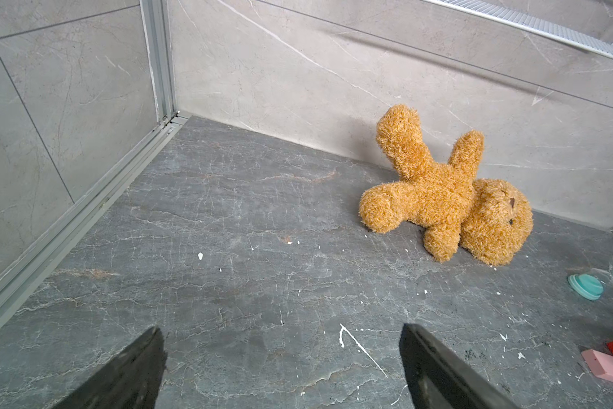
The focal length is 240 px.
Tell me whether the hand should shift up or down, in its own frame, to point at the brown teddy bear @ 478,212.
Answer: down
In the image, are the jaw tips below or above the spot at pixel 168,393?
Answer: above
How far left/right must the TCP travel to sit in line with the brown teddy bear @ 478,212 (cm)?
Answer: 31.8 centimetres right
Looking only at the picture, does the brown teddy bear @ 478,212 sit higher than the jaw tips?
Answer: yes
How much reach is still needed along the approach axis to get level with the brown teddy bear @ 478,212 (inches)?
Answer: approximately 11.3 inches
